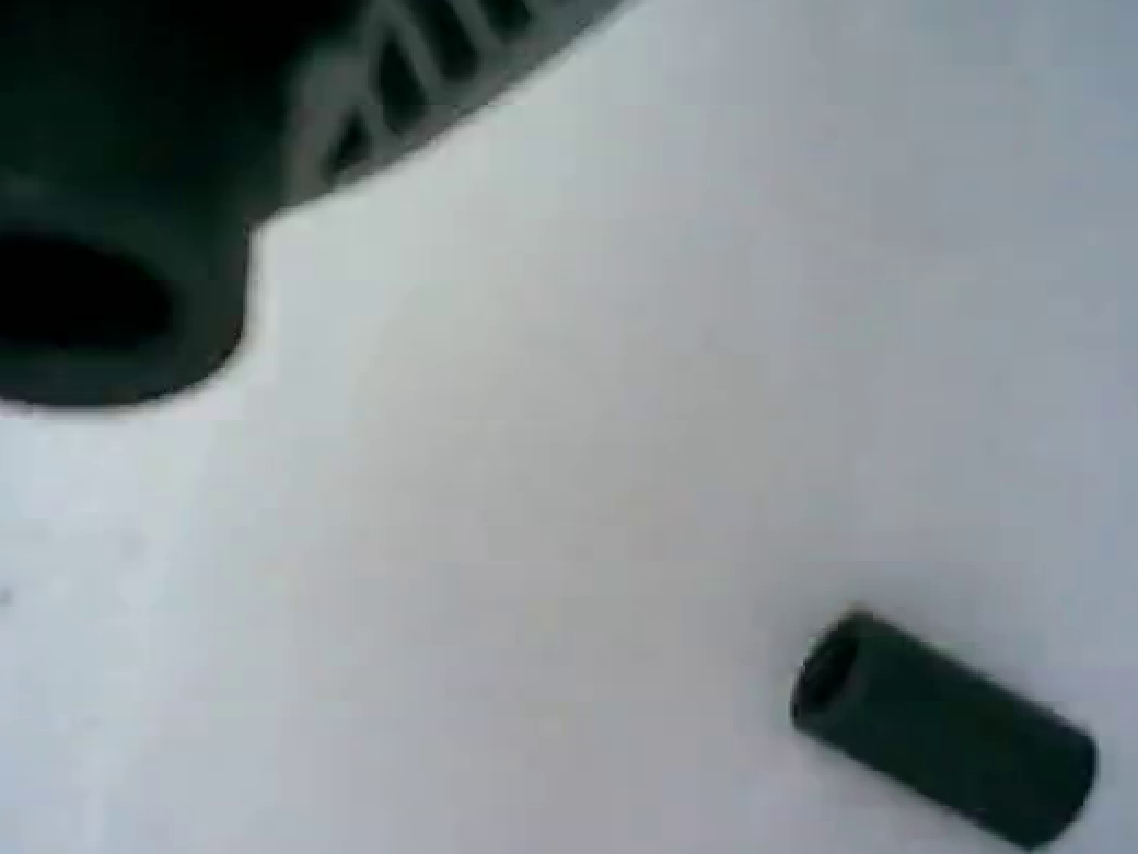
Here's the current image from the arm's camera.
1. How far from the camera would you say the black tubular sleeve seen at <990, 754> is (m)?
0.251
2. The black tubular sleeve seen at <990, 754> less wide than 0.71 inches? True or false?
false
